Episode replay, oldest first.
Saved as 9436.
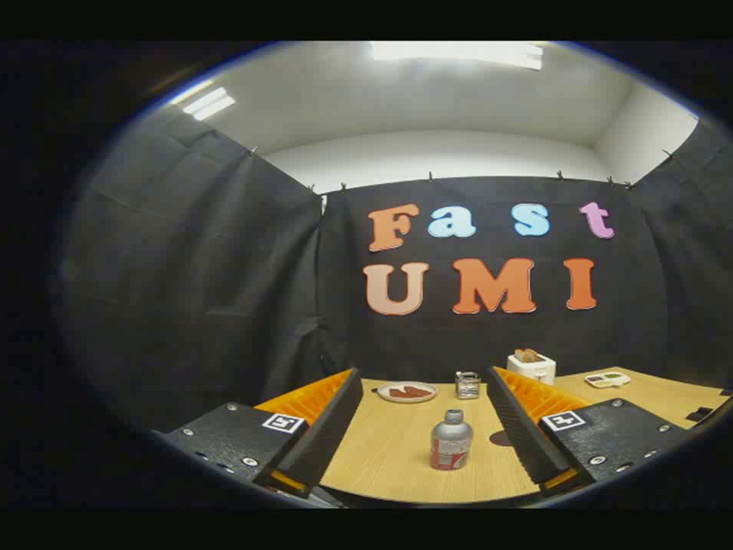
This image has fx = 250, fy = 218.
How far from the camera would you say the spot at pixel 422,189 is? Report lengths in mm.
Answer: 1088
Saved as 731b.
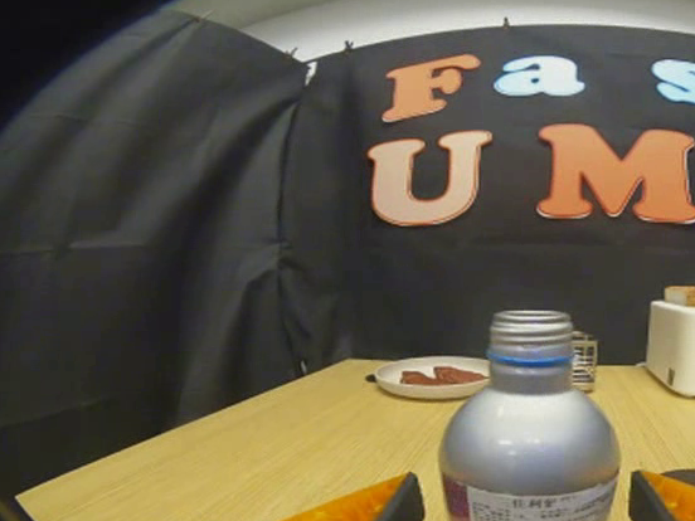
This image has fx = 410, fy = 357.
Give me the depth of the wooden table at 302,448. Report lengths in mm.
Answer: 379
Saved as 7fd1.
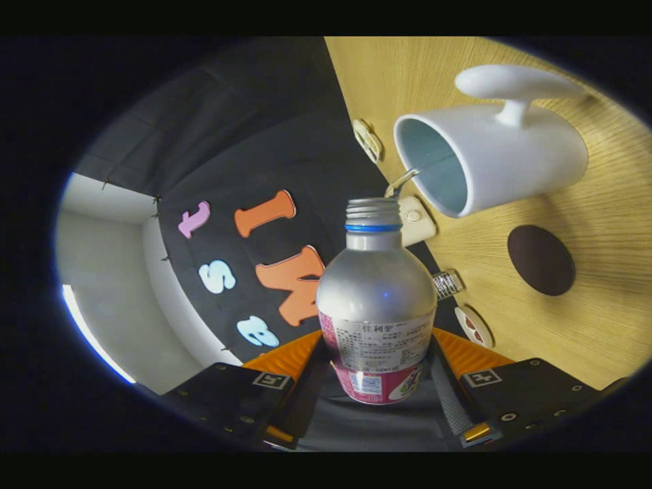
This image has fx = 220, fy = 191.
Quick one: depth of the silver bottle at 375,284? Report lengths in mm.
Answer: 94
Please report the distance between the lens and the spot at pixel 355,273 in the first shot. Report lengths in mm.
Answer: 1134
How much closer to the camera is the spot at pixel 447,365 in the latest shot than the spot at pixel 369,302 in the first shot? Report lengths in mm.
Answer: 999
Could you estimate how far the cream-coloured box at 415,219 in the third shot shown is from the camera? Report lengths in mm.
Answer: 398
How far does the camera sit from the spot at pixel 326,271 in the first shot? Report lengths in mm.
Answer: 1161
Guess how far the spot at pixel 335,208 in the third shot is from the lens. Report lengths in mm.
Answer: 740
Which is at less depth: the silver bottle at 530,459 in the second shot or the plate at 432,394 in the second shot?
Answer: silver bottle
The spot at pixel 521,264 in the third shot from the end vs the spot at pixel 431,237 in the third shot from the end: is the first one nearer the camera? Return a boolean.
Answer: true
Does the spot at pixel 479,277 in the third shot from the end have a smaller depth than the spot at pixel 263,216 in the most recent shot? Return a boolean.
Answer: false
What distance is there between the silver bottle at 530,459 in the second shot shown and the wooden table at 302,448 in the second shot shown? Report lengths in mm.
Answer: 327
